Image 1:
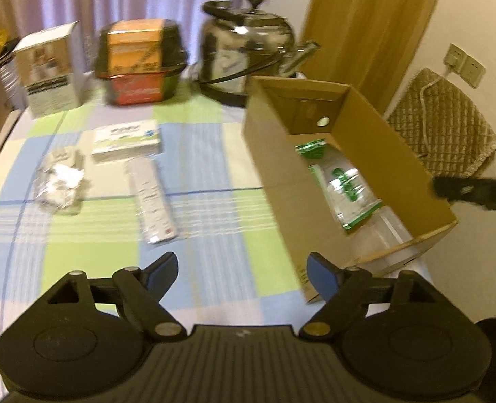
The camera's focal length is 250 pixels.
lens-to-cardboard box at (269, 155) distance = 0.365 m
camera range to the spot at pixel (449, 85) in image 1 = 0.580 m
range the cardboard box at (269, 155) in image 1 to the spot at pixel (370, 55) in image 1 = 0.689 m
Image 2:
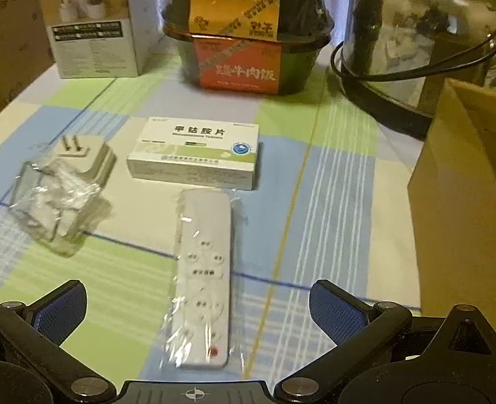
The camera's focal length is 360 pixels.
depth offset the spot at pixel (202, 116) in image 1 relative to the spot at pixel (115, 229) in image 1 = 0.179 m
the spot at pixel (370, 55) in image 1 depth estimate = 0.713 m
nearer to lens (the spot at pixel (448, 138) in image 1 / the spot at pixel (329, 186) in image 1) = the spot at pixel (329, 186) in image 1
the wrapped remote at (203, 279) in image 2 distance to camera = 0.258 m
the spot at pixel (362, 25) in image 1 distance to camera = 0.610 m
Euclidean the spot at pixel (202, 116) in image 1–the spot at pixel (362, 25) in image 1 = 0.612 m
